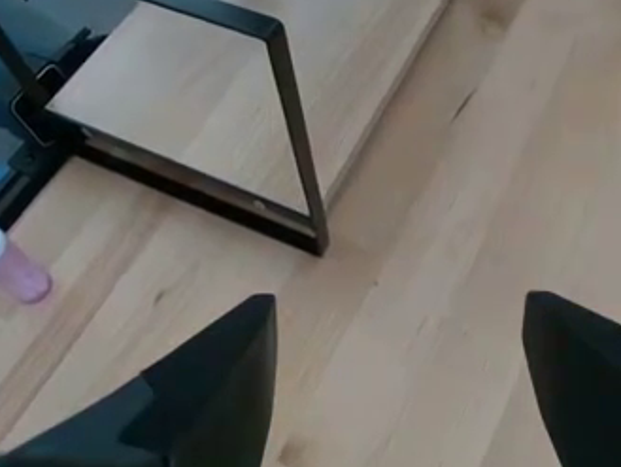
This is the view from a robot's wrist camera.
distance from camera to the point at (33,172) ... 17.0 inches.
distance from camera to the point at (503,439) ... 12.2 inches.
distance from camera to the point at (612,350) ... 3.1 inches.
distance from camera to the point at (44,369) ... 14.4 inches.
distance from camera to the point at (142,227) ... 15.9 inches.
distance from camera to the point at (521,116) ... 15.8 inches.
